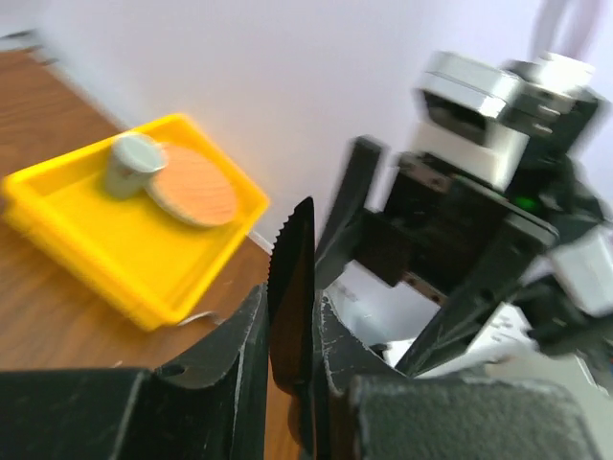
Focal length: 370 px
Weighing the spot at (220, 255) against the spot at (253, 440) for camera distance, the nearer is the spot at (253, 440).
The camera's distance to the spot at (46, 209) comes out to 42.0 cm.
In terms of distance to the camera, between the spot at (286, 303) and the spot at (490, 132) the larger belongs to the spot at (490, 132).
The camera's distance to the spot at (507, 240) comes out to 19.1 cm.
